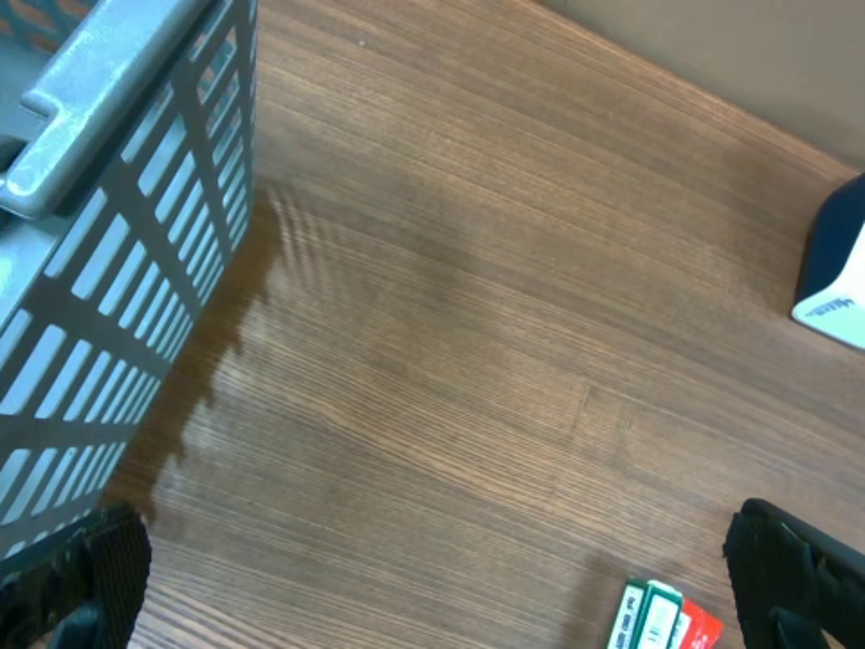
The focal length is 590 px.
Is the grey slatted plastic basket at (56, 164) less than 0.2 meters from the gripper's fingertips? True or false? true
